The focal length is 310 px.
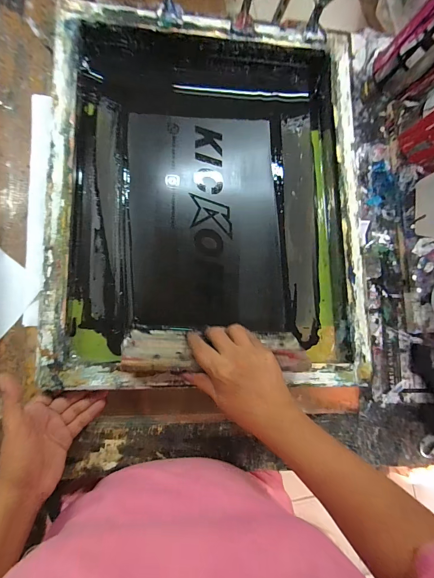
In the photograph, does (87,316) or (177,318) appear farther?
(177,318)

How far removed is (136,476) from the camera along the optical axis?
1.214 ft

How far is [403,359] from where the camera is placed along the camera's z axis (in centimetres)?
51.9

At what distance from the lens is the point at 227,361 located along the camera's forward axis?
1.163 ft

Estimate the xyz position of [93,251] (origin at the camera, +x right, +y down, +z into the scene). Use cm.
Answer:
(-18.4, -5.5, 43.0)

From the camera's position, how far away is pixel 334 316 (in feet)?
1.640

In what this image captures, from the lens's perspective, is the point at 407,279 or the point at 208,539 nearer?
the point at 208,539

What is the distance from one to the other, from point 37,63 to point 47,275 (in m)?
0.365

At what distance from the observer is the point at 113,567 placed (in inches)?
8.31

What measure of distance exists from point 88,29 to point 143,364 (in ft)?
1.650

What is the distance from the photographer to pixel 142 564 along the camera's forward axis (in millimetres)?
216

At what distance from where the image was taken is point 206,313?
47.1 centimetres

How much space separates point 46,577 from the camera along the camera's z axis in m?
0.204

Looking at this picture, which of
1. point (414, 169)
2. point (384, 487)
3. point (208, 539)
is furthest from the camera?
point (414, 169)

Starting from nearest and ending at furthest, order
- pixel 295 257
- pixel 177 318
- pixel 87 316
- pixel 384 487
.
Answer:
pixel 384 487
pixel 87 316
pixel 177 318
pixel 295 257

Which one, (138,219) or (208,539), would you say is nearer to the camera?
(208,539)

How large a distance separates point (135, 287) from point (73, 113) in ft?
0.854

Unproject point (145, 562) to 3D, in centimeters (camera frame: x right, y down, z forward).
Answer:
(-5.5, 20.6, 21.7)

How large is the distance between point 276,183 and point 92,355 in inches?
15.50

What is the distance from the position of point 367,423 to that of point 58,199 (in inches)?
22.02

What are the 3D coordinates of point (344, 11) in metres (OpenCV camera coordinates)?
(0.674, -1.525, 1.835)

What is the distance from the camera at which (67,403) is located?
0.382m

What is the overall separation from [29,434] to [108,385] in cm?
9.9
